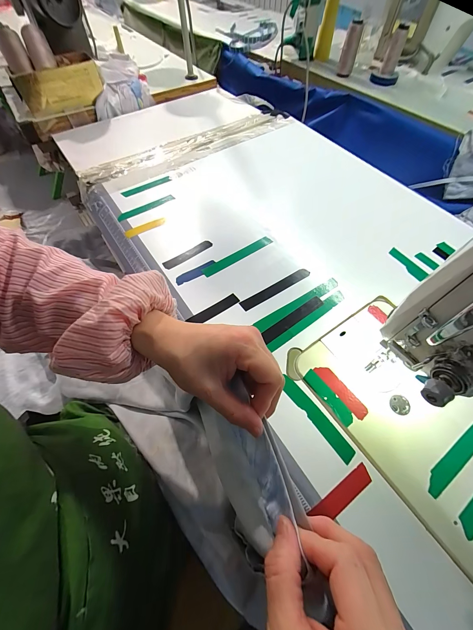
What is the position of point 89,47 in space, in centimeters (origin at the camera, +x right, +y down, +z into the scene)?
(-43.2, -78.7, 75.6)

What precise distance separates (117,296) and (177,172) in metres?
0.42

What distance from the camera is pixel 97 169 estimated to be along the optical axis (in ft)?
1.75

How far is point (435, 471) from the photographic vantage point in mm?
266

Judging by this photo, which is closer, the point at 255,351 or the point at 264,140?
the point at 255,351

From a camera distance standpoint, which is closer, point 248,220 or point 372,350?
point 372,350

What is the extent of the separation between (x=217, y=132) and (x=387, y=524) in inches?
29.06

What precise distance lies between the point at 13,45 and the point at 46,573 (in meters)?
0.90

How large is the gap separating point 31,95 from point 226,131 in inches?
17.79

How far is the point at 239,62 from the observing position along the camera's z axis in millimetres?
968

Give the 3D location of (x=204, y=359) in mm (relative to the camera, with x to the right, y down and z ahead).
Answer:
(-25, 34, 198)

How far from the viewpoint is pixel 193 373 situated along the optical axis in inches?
7.90

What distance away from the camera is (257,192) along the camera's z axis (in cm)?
64.8

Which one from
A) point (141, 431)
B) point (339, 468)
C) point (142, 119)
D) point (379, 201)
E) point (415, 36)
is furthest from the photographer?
point (415, 36)

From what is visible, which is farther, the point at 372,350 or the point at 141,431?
the point at 141,431

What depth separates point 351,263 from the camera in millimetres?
647

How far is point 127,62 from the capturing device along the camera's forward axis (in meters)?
0.68

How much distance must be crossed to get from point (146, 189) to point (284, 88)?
668mm

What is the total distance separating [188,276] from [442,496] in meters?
0.39

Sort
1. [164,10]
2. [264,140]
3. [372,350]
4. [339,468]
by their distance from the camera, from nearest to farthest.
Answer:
[339,468] < [372,350] < [264,140] < [164,10]

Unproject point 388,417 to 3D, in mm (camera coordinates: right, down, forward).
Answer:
(174, 117, 294)

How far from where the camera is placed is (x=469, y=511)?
0.25 meters

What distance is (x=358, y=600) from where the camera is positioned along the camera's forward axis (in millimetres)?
130
